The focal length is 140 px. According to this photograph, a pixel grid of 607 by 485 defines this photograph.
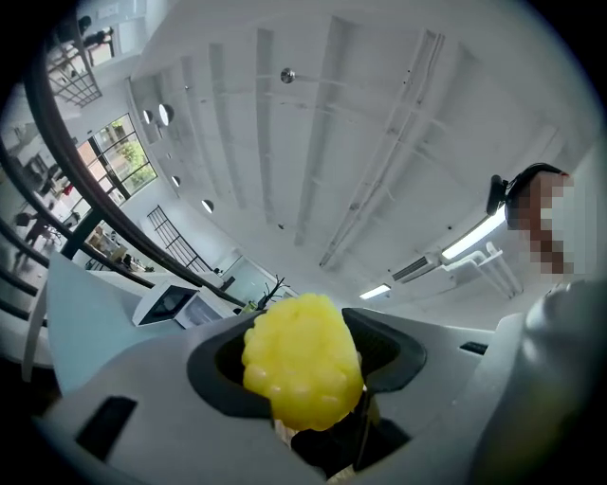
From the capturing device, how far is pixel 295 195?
3620 mm

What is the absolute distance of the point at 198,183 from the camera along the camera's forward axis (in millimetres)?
5463

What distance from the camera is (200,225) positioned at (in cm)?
514.6

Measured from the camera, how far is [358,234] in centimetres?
309.4

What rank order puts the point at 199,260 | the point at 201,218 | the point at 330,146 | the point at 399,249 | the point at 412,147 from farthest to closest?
the point at 201,218 > the point at 199,260 > the point at 399,249 > the point at 330,146 > the point at 412,147

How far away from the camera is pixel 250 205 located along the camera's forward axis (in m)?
5.268

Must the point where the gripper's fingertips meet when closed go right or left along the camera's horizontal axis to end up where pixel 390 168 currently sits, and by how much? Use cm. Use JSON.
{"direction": "right", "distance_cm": 118.6}

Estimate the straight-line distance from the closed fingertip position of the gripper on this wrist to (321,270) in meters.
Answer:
4.975

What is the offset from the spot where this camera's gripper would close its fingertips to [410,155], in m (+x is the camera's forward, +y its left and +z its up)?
(1.360, -1.374, 1.183)

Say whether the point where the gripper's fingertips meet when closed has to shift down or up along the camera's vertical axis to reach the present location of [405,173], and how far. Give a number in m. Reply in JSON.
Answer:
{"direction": "up", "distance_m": 1.034}

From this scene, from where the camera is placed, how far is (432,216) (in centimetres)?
179.7

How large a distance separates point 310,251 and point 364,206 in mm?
2991

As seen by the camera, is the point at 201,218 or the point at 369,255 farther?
the point at 201,218

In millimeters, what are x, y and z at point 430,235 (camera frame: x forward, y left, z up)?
(1999, -2141, 100)

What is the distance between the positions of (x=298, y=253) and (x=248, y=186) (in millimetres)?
2912

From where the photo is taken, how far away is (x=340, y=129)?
188.2 centimetres

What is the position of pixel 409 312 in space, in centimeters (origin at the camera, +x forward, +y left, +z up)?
(321.9, -288.3, -197.5)

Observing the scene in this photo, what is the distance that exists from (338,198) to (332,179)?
424 millimetres

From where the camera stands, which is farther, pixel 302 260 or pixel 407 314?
pixel 302 260

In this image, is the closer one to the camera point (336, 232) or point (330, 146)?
point (330, 146)

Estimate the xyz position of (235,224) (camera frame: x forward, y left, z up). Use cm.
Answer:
(544.7, 281.9, 66.1)

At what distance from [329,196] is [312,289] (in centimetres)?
306.1

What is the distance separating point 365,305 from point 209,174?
24.306 ft

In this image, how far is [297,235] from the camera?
4.648 m

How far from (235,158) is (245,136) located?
99.8cm

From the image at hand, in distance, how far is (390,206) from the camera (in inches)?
86.69

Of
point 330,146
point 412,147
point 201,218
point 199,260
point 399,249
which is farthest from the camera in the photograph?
point 201,218
